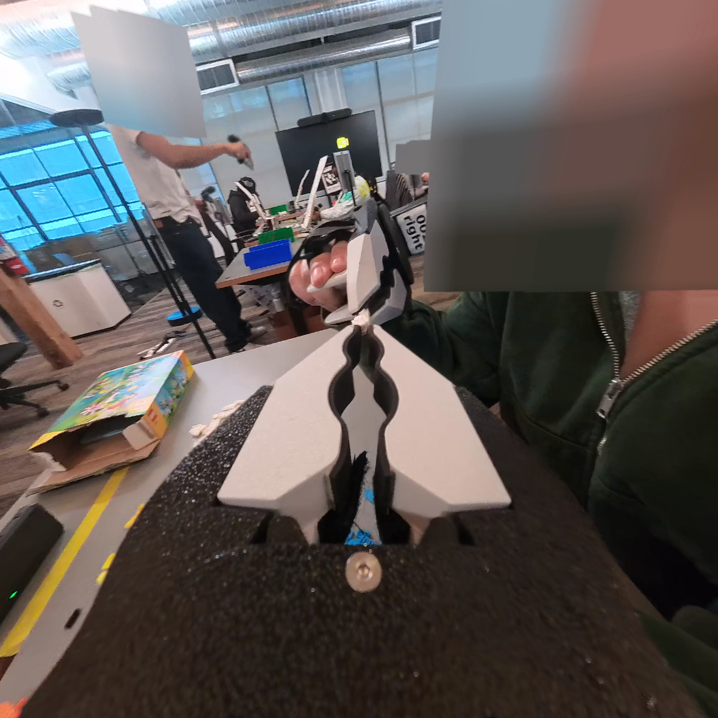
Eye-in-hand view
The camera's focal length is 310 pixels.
For this image, determine the depth of the surface at (532, 306). Tell me briefly.
Answer:
Looks like 1.0 feet.
Can you tell how far the surface at (666, 373) is from the camera? Tell me briefly.
Answer:
About 0.7 feet from the camera.
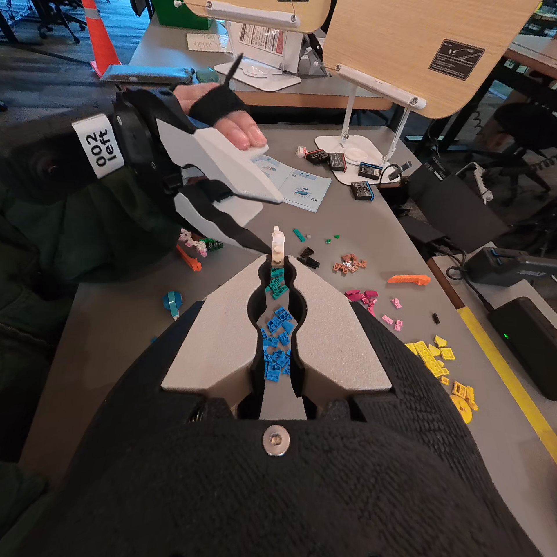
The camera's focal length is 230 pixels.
For this image, determine the depth of the surface at (482, 90). Tell me briefly.
Answer:
Looks like 5.8 feet.
Can you tell how far the surface at (22, 452) is from the camera? Tell me briefly.
Answer:
About 0.8 feet from the camera.
